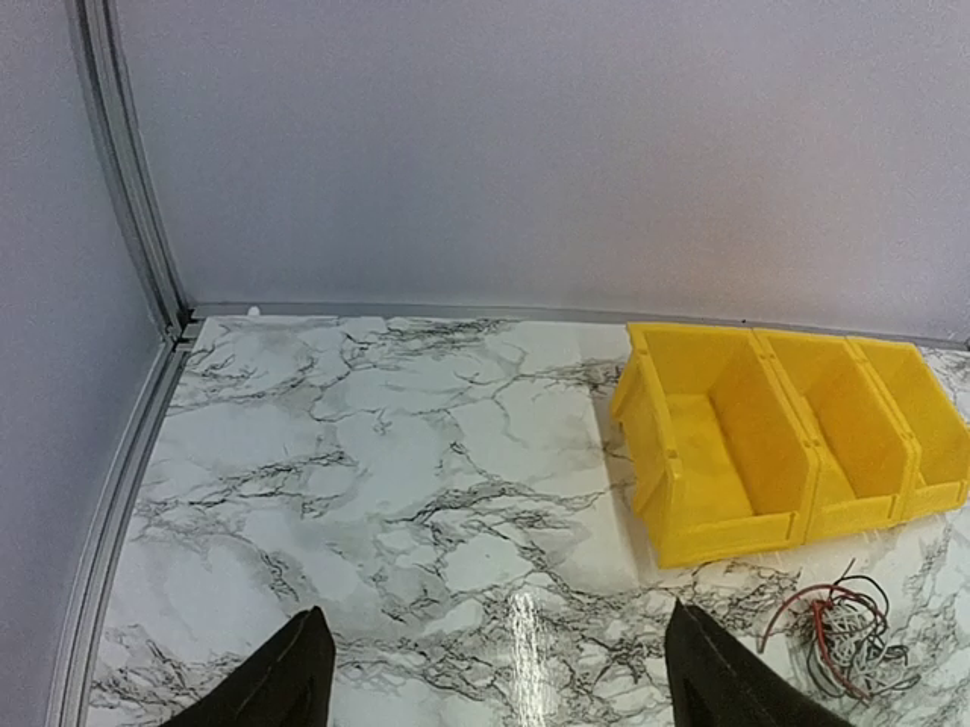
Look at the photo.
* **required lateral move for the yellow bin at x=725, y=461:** right
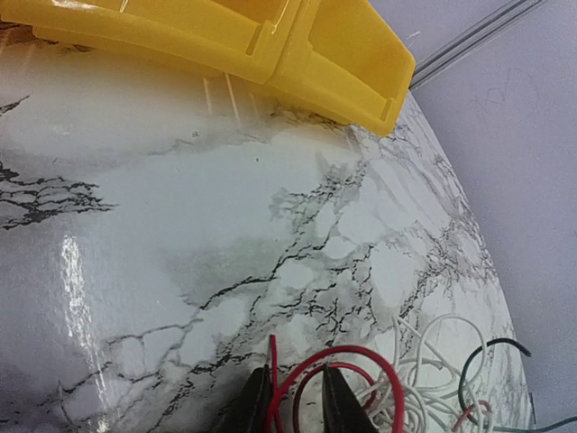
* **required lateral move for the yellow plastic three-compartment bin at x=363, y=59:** right
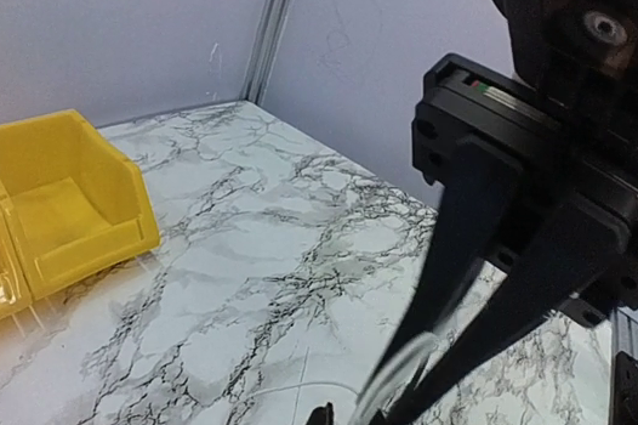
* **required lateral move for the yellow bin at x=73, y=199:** left
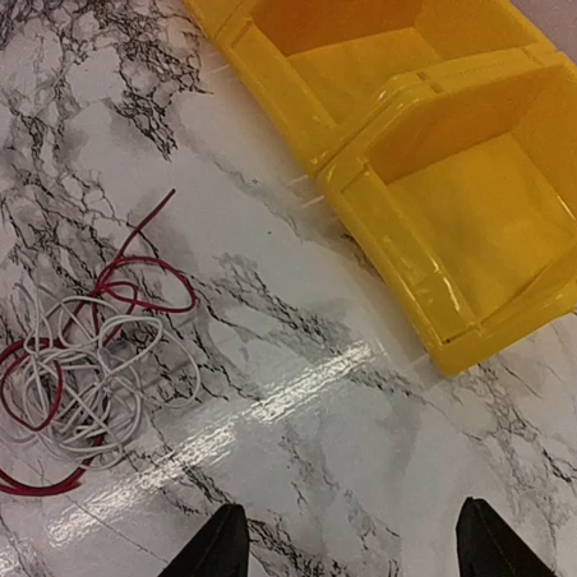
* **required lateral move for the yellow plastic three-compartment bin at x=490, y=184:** right
